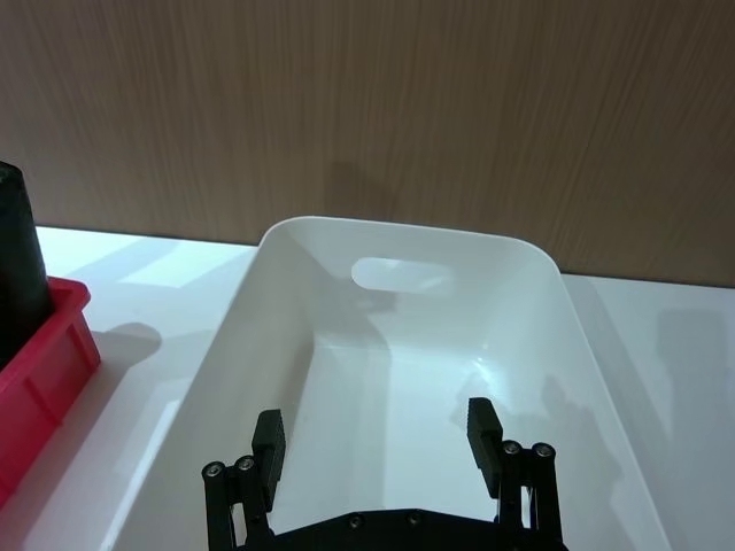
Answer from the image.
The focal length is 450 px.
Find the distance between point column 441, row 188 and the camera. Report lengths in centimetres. 43.6 cm
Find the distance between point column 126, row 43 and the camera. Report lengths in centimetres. 37.1 cm
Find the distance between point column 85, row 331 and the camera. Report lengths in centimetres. 32.7 cm
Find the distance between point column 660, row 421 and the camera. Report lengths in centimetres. 34.9 cm
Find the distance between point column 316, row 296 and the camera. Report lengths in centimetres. 35.9 cm
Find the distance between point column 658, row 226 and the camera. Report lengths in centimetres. 44.3 cm
